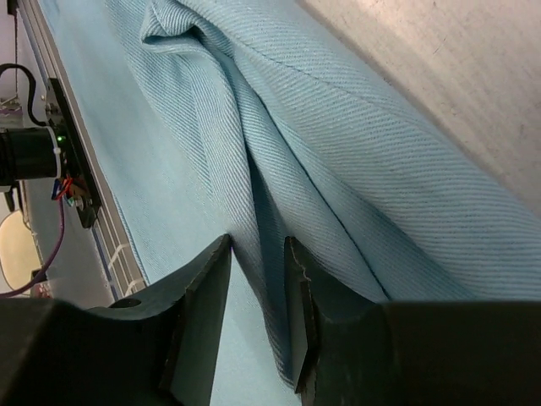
**Question:** Does point (204, 137) lie beyond 8 inches of the camera? Reply YES or NO.
**Answer:** NO

**Question:** Does point (330, 224) lie beyond 10 inches of the camera? Reply YES or NO.
**Answer:** NO

**Question:** Does point (238, 271) lie beyond 10 inches of the camera? Reply YES or NO.
**Answer:** NO

**Question:** Does point (290, 209) lie beyond 2 inches of the camera? Reply YES or NO.
**Answer:** YES

**Question:** Does point (117, 267) lie beyond 6 inches of the camera? Reply YES or NO.
**Answer:** YES

